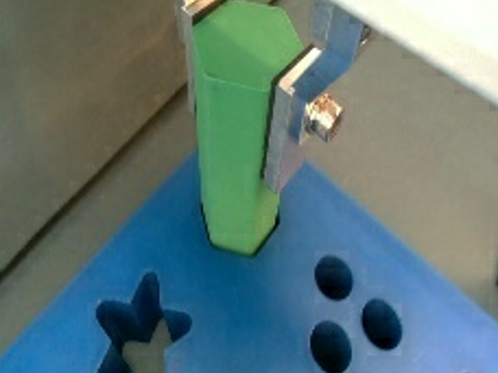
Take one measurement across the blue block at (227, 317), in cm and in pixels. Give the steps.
Physical span ≈ 21.6 cm
Edge pixels: (40, 317), (488, 317)
Apparent span = 488 − 40 = 448 px
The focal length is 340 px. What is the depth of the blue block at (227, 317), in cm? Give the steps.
Depth = focal length × physical span ÷ apparent span = 340 × 21.6 ÷ 448 = 16.4 cm
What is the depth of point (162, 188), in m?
0.199
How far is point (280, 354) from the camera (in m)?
0.157
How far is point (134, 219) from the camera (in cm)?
19.0
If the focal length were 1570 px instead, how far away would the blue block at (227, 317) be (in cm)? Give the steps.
Depth = focal length × physical span ÷ apparent span = 1570 × 21.6 ÷ 448 = 75.7 cm
